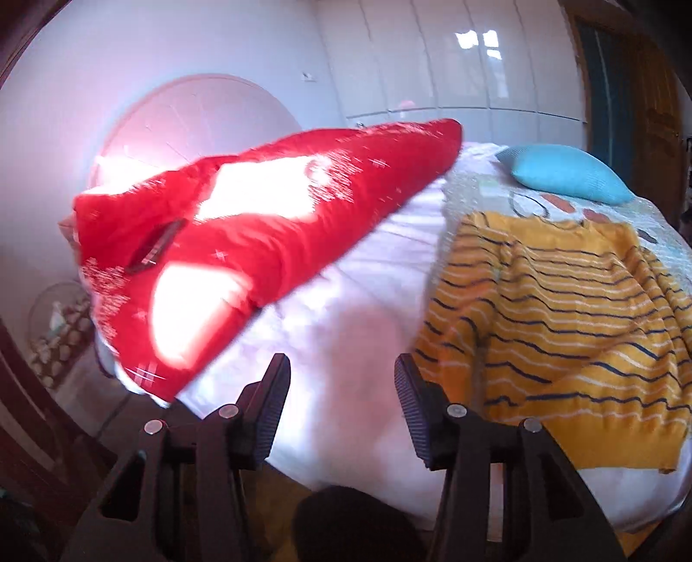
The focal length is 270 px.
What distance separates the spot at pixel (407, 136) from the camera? ~67.1 centimetres.
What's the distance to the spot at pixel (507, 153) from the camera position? ~70.4 centimetres.
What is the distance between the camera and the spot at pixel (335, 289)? ~42.1 centimetres.
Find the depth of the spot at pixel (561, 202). ~48.9 centimetres.
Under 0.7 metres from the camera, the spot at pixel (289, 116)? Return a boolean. False
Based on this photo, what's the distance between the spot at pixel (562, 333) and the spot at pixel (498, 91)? ~211.4 centimetres.
